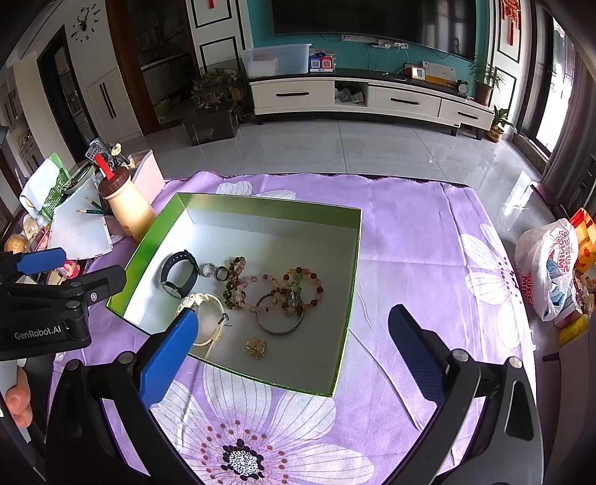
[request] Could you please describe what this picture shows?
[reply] The picture shows a gripper held over a table with a purple floral cloth, on which an open box contains bracelets and other small accessories, with a living room in the background.
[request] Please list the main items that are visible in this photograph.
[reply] A box of jewellery, a floral cloth, black and blue gripper jaws, a television, a long white cabinet, potted plants and a plastic bag are visible.
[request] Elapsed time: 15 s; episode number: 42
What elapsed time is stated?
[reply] 15 s
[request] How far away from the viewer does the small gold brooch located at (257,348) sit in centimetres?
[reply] 23.0
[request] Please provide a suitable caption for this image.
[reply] A gripper poised above an open box of jewellery in a living room.
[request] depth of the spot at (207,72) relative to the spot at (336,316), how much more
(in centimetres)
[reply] 115.9
